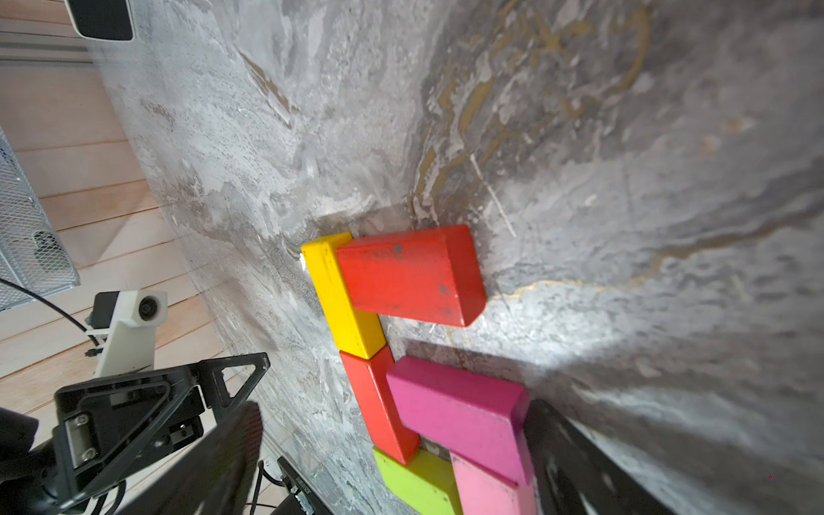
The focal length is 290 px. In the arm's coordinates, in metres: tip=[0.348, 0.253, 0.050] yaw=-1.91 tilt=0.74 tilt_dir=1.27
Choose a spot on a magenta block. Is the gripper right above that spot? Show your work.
Magenta block: pixel (454, 415)
Going straight down, the gripper lands at: (459, 351)
Error right in the picture ~ 0.009 m
Error up in the picture ~ -0.014 m
Picture right, in the arm's axes = (cos(yaw), sin(yaw)) = (cos(-1.91), sin(-1.91)) = (-0.333, -0.943)
Picture up, in the arm's axes = (-sin(yaw), cos(yaw)) = (0.943, -0.333)
Move = error right * picture right + error up * picture up = 0.009 * (-0.333, -0.943) + (-0.014) * (0.943, -0.333) = (-0.016, -0.004) m
New position = tip + move = (0.348, 0.253) + (-0.016, -0.004) = (0.332, 0.249) m
Distance to move = sqrt((-0.016)**2 + (-0.004)**2) = 0.016 m
Lined up (within 0.02 m)? 0.016 < 0.02, so yes
